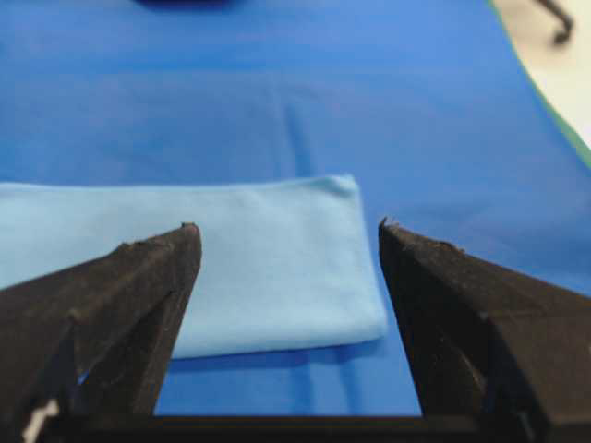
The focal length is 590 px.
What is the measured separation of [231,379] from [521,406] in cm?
29.6

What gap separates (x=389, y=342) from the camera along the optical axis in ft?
1.265

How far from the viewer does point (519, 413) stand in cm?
8.6

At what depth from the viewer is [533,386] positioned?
0.088 metres

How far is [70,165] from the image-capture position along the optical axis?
469mm

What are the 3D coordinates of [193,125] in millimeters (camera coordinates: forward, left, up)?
(498, 77, 78)

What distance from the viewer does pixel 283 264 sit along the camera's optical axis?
1.360ft

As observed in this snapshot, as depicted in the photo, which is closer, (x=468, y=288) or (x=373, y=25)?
(x=468, y=288)

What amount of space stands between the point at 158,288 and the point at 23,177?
376 mm

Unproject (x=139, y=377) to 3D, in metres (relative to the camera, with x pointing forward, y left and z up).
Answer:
(0.128, 0.031, -0.035)

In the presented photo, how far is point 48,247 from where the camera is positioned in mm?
409

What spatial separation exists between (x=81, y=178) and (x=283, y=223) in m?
0.165

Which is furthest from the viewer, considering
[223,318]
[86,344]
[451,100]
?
[451,100]

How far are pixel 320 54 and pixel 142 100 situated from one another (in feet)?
0.568

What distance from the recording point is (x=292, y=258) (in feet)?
1.368

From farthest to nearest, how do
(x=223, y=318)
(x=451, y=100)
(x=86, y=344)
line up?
(x=451, y=100) → (x=223, y=318) → (x=86, y=344)

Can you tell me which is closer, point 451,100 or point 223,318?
point 223,318

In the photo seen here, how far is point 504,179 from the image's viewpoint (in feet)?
1.564

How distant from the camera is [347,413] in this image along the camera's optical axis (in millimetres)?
365

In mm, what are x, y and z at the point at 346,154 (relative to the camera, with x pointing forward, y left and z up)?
(486, -51, 52)

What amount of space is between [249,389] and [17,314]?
11.14 inches

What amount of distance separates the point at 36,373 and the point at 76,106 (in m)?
0.453
